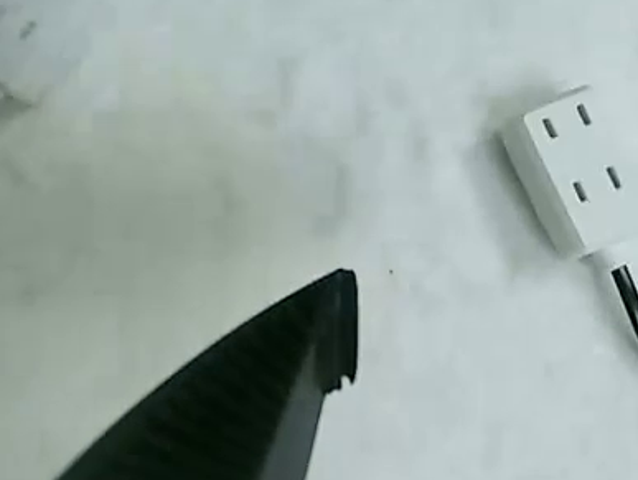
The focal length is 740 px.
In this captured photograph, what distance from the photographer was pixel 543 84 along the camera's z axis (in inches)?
10.15

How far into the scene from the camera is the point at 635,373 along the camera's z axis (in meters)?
0.24

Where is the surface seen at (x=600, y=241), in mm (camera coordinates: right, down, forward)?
(89, 1, 227)

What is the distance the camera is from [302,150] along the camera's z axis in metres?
0.25

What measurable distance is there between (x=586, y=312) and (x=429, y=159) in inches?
2.89

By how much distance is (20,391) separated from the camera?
0.770ft

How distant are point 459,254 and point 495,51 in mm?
76

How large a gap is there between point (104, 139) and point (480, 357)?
141 millimetres

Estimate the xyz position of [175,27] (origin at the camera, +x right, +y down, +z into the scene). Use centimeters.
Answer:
(-4.9, -7.3, 25.8)

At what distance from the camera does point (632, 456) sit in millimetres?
235

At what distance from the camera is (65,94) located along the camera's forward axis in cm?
25.2

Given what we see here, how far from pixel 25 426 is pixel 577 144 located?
0.618ft

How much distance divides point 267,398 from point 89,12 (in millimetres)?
197

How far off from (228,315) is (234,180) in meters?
0.04

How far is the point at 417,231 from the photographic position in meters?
0.25

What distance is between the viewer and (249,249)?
0.800ft

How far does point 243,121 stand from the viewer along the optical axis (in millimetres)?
252

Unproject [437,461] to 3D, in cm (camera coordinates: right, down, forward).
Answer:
(3.7, 6.8, 23.3)
